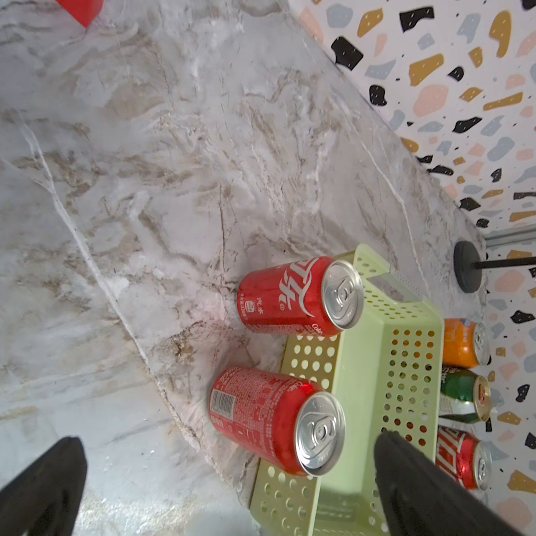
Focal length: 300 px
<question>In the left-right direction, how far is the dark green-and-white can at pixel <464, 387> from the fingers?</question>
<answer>The lateral move that lines the hand up with the dark green-and-white can at pixel <464, 387> is 29.7cm right.</answer>
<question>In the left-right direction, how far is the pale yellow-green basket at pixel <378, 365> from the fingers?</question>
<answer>The lateral move that lines the hand up with the pale yellow-green basket at pixel <378, 365> is 21.8cm right.</answer>
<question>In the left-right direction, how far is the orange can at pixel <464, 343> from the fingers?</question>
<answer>The lateral move that lines the hand up with the orange can at pixel <464, 343> is 30.6cm right.</answer>
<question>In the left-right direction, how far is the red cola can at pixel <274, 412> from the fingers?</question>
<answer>The lateral move that lines the hand up with the red cola can at pixel <274, 412> is 3.4cm right.</answer>
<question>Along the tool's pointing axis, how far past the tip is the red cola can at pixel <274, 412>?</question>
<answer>The forward distance from the fingertips along the tool axis to the red cola can at pixel <274, 412> is 9.9cm.</answer>
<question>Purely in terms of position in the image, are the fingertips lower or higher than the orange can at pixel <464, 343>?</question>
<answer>The fingertips are lower in the image.</answer>
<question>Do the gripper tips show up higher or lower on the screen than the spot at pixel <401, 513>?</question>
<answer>In the picture, the gripper tips appear higher than the spot at pixel <401, 513>.</answer>
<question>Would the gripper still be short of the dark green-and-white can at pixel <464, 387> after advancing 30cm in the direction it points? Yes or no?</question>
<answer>No.</answer>
